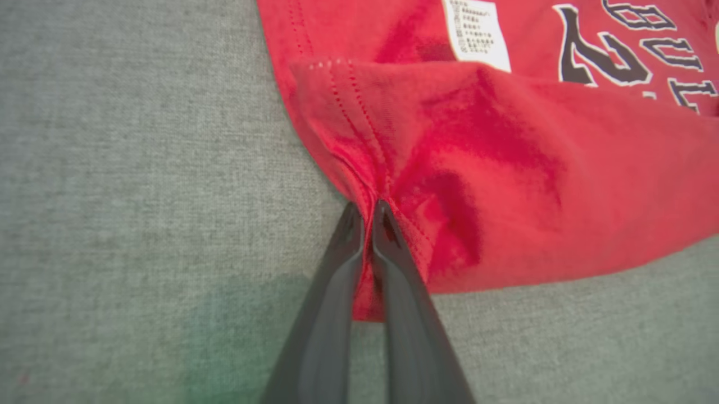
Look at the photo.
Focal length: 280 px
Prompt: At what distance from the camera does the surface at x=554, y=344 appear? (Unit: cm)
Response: It's 10 centimeters away.

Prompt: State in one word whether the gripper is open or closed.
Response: Closed

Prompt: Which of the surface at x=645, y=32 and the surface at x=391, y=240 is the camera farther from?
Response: That's the surface at x=645, y=32.

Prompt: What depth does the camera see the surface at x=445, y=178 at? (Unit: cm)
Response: 9 centimeters from the camera.

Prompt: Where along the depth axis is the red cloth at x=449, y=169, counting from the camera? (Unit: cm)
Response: 9 centimeters.

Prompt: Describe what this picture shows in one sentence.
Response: A gripper with two dark fingers is pinching the edge of a red garment with black and white lettering, which lies partly folded on a grey-green fabric surface.

